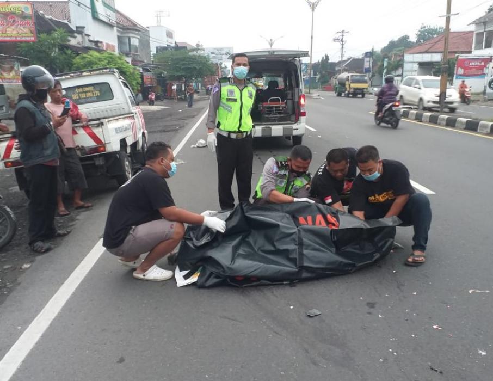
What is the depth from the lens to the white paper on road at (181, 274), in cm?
366.0
